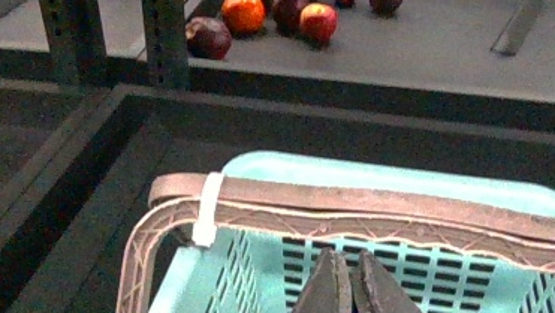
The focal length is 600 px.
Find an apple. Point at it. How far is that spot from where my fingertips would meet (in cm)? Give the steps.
Where the fingertips would meet: at (343, 268), depth ≈ 10.2 cm
Apple: at (319, 18), depth ≈ 116.2 cm
Forward = object depth − fingertip depth = 116.2 − 10.2 = 106.0 cm
Right of the fingertips ≈ 4.6 cm
Down from the fingertips ≈ -26.1 cm
Total distance = √(forward² + right² + down²) = √(106.0² + 4.6² + (-26.1)²) = 109.3 cm
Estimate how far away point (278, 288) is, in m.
0.565
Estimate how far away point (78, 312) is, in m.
0.605
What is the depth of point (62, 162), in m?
0.722
